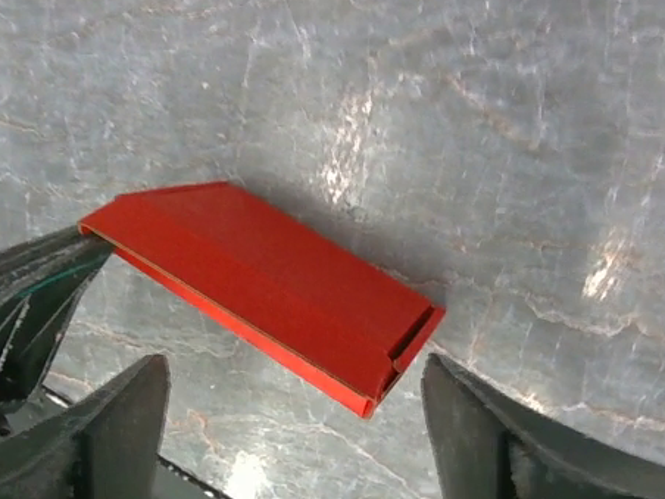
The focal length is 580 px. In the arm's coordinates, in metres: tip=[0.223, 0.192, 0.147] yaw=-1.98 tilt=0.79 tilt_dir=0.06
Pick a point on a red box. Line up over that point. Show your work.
Red box: at (322, 311)
Going straight down, the gripper lands at: (392, 299)
Gap right in the picture ≈ -0.016 m
Gap up in the picture ≈ 0.001 m
Picture right, in the arm's axes = (cos(yaw), sin(yaw)) = (cos(-1.98), sin(-1.98)) = (-0.398, -0.917)
Picture up, in the arm's axes = (-sin(yaw), cos(yaw)) = (0.917, -0.398)
Move = gap right × picture right + gap up × picture up = -0.016 × (-0.398, -0.917) + 0.001 × (0.917, -0.398) = (0.007, 0.014) m
Target = tip + move = (0.223, 0.192) + (0.007, 0.014) = (0.230, 0.206) m
Distance to move = √(0.007² + 0.014²) = 0.016 m
Lined up before the move (within 0.02 m)? 0.016 < 0.02, so yes
